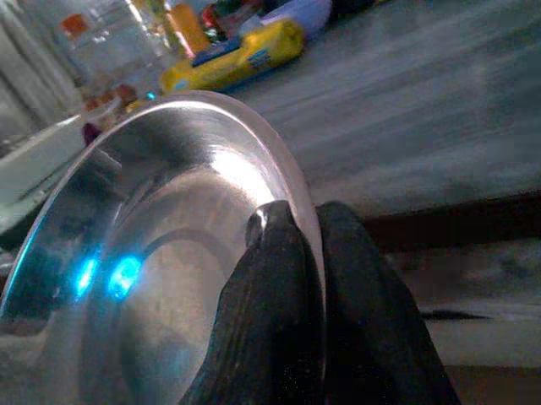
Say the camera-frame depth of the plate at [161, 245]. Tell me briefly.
Around 0.16 metres.
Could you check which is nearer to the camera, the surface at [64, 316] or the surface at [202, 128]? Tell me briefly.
The surface at [202, 128] is closer.
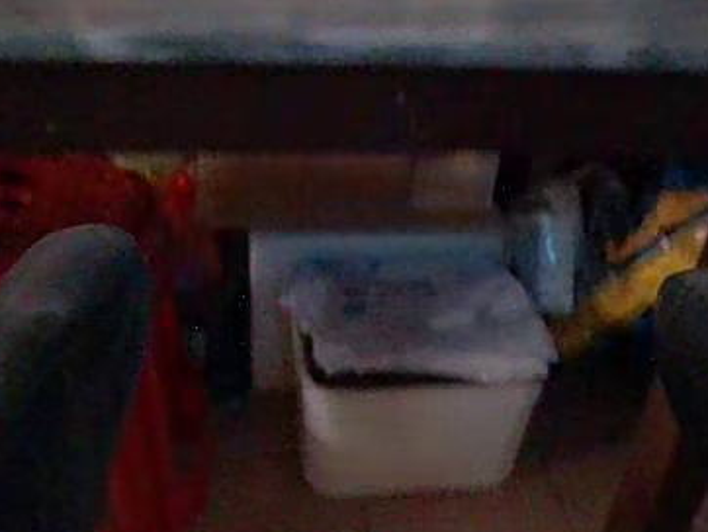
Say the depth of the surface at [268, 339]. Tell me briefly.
Around 1.16 metres.
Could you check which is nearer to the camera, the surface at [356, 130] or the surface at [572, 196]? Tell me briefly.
The surface at [356, 130] is closer.
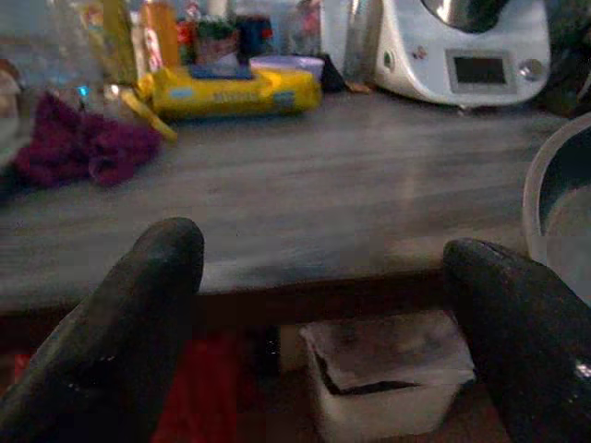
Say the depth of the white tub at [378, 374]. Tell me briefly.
Around 0.69 metres.
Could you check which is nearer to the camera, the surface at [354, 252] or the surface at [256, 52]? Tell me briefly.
The surface at [354, 252] is closer.
